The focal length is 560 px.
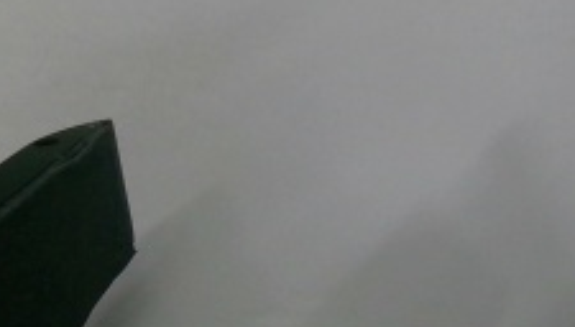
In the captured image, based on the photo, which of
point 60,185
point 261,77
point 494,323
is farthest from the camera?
point 261,77

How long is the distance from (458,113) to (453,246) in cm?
3.3

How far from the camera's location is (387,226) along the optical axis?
0.379 ft

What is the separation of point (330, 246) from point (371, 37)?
0.183 ft

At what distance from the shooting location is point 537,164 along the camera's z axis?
0.123 m

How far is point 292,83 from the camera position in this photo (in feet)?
0.427

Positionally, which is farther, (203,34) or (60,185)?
(203,34)

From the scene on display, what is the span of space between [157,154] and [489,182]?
0.239 feet

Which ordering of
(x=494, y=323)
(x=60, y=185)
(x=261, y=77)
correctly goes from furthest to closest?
(x=261, y=77) → (x=494, y=323) → (x=60, y=185)

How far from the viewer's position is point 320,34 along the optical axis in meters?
0.137

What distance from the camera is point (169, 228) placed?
114 millimetres

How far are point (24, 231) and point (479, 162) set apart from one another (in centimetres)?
9.3

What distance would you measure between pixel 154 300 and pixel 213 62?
2.19 inches

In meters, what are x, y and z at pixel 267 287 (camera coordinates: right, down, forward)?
(-0.004, 0.024, 0.109)

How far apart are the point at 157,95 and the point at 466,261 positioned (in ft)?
0.251

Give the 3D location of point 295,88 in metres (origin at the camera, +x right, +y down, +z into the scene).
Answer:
(0.002, -0.018, 0.130)

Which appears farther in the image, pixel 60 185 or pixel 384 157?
pixel 384 157

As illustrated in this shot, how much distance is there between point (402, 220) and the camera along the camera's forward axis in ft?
0.381

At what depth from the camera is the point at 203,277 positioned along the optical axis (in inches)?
4.31

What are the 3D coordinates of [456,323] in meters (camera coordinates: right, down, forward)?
(0.033, 0.032, 0.107)

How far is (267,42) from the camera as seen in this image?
0.444ft

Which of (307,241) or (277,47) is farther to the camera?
(277,47)

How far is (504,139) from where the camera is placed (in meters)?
0.126
